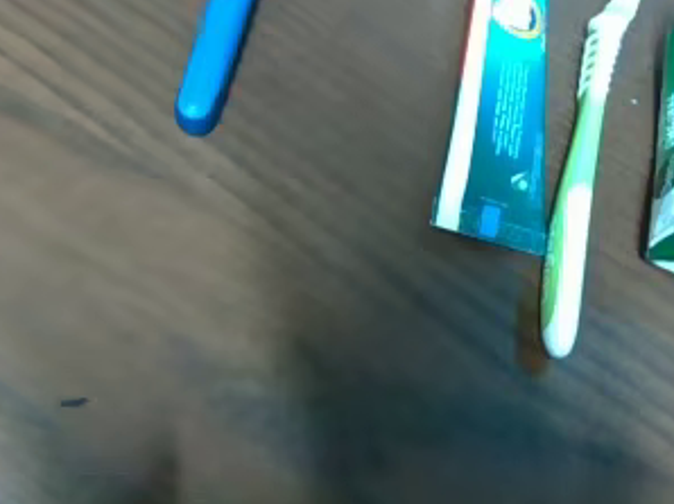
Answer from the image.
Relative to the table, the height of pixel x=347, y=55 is 0.0 inches.
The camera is 6.8 inches above the table.
